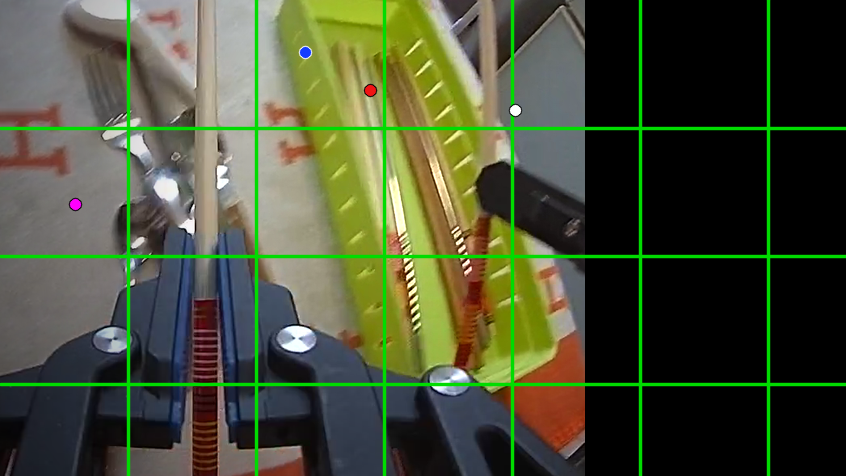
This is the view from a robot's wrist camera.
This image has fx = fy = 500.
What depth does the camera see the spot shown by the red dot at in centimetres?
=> 35.0
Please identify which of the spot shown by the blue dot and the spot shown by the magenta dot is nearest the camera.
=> spot shown by the magenta dot
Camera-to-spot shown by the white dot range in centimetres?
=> 75.2
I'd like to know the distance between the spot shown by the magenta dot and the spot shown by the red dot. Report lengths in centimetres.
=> 22.2
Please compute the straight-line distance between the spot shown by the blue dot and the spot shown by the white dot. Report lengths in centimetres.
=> 58.0
